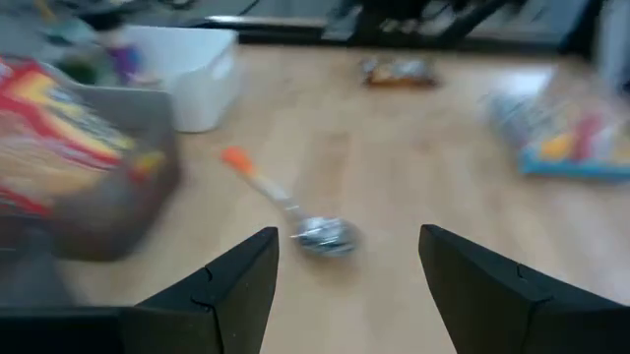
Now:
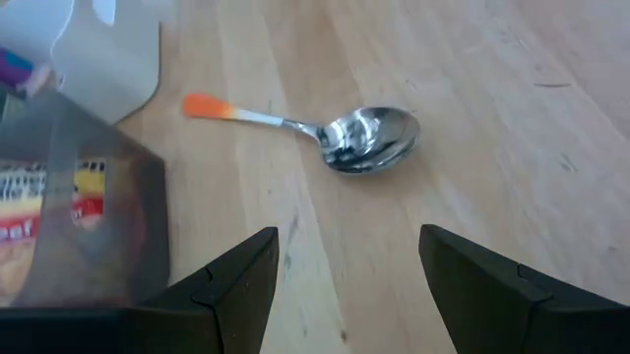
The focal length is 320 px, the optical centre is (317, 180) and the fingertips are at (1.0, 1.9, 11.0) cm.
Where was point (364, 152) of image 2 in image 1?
[326, 241]
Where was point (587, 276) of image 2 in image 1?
out of view
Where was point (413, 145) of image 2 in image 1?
[355, 252]
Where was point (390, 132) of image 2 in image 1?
[347, 237]
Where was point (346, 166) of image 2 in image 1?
[310, 243]
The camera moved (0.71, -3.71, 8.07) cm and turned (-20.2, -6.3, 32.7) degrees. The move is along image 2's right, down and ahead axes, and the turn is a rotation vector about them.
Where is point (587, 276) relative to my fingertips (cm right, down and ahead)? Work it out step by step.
In image 1: out of view, so can't triangulate
Depth ≈ 11.8 cm
Right of the camera ≈ 10.1 cm
Down from the camera ≈ 3.6 cm
Offset = (right, down, depth) − fingertips = (10.1, 3.6, 11.8) − (1.0, 1.9, 11.0) = (9.1, 1.7, 0.8) cm
Between the fingers? no
